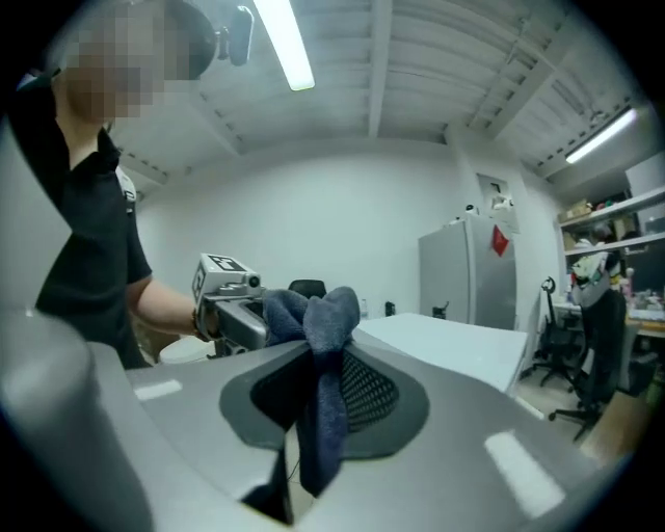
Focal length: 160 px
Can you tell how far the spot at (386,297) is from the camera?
The spot at (386,297) sits about 131.2 cm away.
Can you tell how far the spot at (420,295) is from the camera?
The spot at (420,295) sits about 127.0 cm away.
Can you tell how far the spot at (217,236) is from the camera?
The spot at (217,236) sits about 154.5 cm away.
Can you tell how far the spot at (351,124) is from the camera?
The spot at (351,124) sits about 143.1 cm away.
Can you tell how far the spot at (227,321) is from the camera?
The spot at (227,321) sits about 15.0 cm away.
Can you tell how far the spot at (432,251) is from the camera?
The spot at (432,251) sits about 103.3 cm away.
